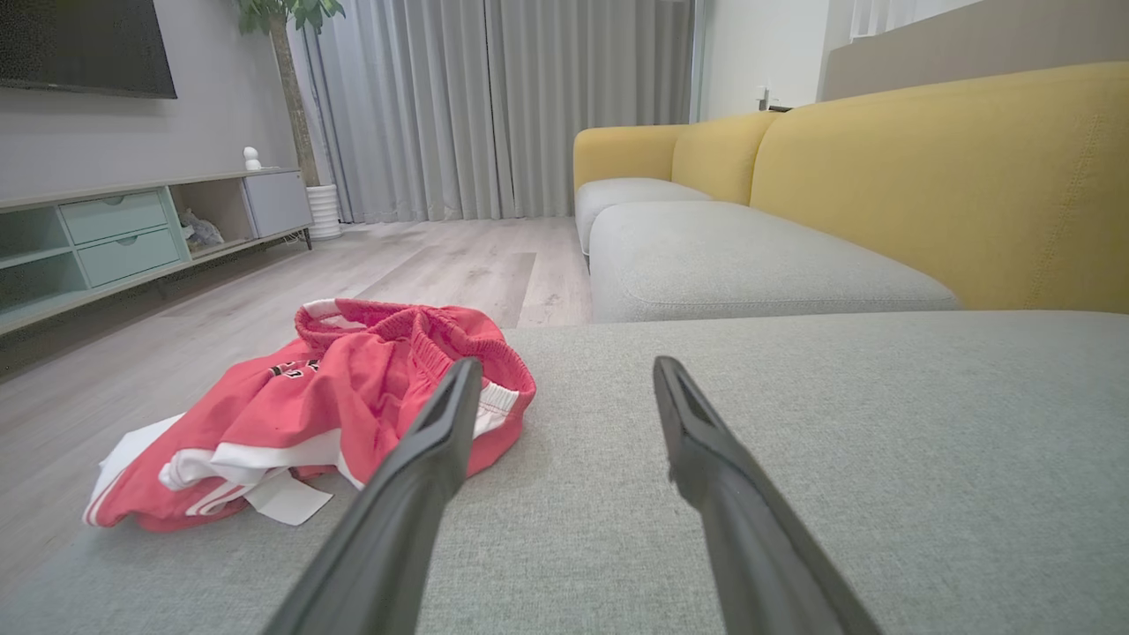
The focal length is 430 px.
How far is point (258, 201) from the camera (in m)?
2.29
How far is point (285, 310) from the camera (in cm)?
171.7
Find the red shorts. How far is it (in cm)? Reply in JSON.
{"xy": [353, 396], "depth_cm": 22.9}
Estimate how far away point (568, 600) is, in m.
0.19
